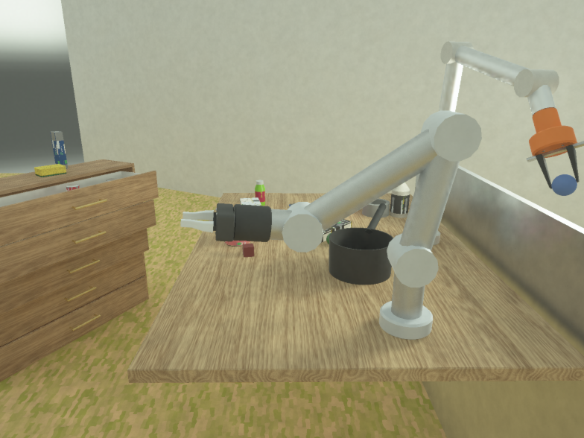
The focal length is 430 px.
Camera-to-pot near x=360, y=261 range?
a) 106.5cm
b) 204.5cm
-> a)
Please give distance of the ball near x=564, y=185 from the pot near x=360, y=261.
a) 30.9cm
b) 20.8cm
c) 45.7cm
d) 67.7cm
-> c)
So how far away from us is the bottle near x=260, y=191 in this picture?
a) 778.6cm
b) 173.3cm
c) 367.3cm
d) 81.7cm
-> b)
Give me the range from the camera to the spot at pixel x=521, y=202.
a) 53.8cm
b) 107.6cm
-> b)
